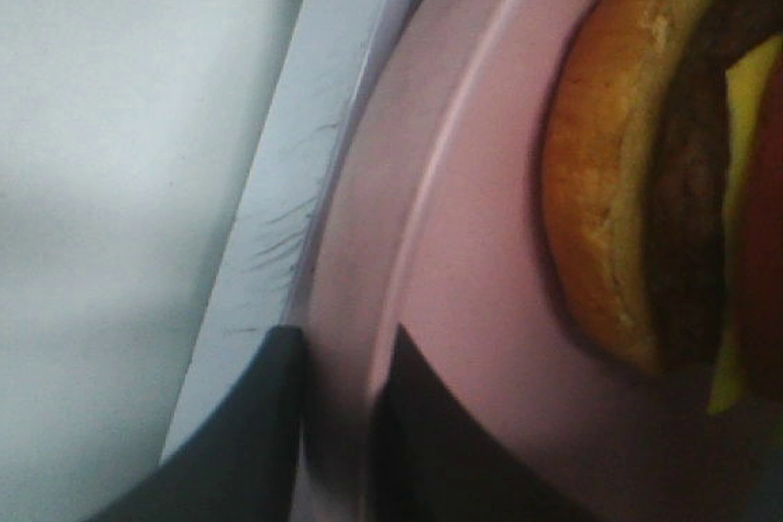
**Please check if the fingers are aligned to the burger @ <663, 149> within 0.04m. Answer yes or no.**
No.

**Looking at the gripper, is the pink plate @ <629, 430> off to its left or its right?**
Right.

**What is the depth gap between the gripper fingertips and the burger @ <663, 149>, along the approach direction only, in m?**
About 0.036m.

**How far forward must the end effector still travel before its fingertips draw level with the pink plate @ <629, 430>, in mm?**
About 61mm.

